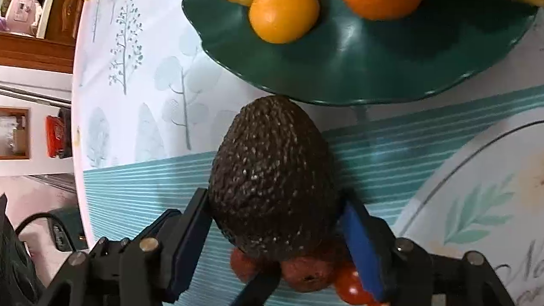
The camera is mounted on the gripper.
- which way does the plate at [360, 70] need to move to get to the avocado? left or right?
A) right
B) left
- B)
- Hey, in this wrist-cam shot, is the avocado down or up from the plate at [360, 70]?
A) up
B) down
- B)
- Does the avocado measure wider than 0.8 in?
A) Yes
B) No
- A)
